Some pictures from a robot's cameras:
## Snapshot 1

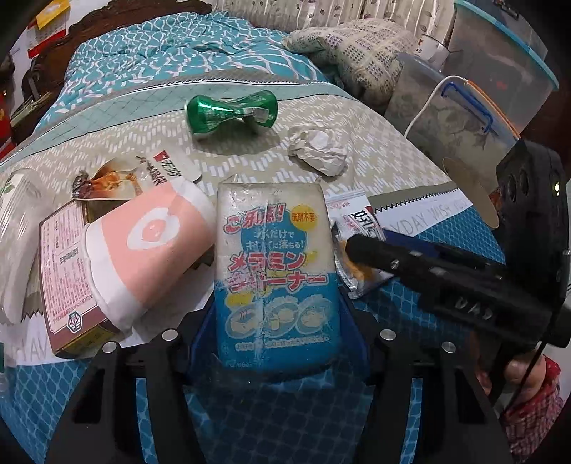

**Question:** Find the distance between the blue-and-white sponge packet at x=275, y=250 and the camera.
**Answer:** 10.4 cm

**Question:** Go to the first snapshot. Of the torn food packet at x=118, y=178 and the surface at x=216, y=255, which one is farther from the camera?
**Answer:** the torn food packet at x=118, y=178

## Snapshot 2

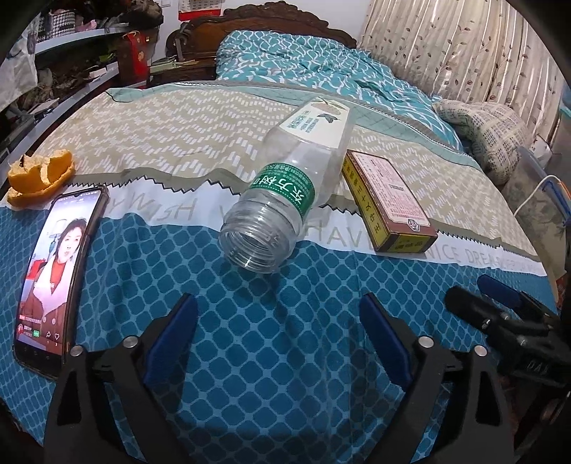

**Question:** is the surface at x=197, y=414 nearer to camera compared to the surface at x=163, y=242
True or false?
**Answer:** true

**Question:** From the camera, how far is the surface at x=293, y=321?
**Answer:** 11.3 cm

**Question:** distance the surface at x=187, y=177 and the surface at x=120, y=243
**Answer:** 9.0 cm

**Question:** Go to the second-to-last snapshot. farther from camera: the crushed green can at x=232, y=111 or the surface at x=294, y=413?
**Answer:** the crushed green can at x=232, y=111

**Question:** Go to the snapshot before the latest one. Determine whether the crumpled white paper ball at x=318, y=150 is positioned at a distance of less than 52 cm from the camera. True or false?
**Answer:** true

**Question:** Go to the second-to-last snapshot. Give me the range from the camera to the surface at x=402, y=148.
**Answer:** 33.9 cm

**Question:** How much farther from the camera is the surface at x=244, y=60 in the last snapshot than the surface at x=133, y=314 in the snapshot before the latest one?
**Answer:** 63.8 cm

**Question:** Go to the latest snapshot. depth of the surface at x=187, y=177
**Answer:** 18.3 cm

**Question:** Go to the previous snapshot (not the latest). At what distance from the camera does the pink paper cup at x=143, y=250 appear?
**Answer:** 9.9 cm

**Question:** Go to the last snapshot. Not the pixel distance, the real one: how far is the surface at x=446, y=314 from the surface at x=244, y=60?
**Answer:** 109.1 cm

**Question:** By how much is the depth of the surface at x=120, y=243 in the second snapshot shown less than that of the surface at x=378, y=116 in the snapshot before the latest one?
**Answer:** 27.6 cm

